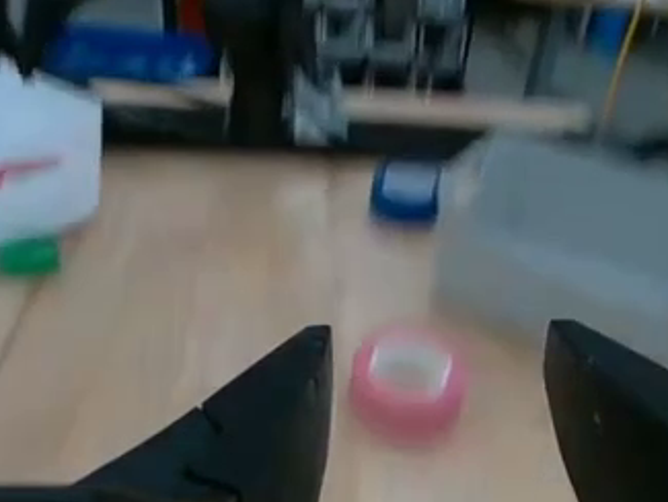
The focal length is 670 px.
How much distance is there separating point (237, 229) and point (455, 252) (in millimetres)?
174

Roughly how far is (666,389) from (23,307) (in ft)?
1.333

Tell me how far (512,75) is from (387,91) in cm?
140.6

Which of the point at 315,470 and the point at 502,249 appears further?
the point at 502,249

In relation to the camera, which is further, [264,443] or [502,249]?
[502,249]

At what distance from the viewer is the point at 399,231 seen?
1.726 feet

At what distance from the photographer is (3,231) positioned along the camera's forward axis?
0.447 m

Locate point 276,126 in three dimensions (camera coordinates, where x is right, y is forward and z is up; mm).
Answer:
(-52, 616, 115)

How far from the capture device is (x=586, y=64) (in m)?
3.717

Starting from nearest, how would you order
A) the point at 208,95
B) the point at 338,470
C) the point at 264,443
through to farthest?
the point at 264,443 < the point at 338,470 < the point at 208,95

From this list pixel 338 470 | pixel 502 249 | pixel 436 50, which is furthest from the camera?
pixel 436 50

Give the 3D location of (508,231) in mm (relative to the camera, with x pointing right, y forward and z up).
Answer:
(143, 533, 16)

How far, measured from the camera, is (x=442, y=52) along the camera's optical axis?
86.04 inches

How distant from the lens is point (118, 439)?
33.4 centimetres

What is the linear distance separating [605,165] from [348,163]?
23.8 cm

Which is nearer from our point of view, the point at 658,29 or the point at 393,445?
the point at 393,445

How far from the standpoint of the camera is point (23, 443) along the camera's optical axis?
32.8 cm

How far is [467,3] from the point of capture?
6.870 feet

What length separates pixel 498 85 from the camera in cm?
328.2

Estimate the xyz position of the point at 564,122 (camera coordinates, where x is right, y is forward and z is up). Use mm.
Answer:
(263, 736, 147)

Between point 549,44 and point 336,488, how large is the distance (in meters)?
2.436

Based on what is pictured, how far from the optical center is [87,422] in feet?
1.119

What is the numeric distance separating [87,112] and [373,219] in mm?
228
